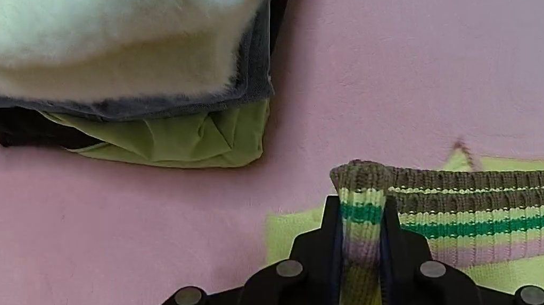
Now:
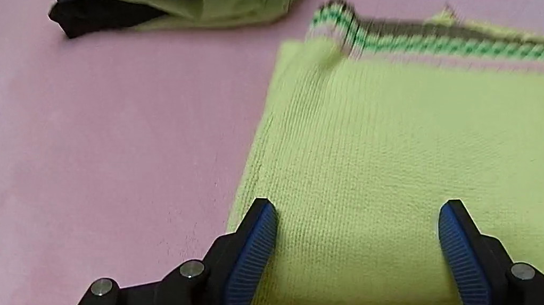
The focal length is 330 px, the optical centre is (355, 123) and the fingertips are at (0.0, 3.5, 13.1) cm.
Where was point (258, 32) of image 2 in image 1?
[228, 180]
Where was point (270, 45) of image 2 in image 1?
[249, 206]
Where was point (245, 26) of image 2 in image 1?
[211, 170]
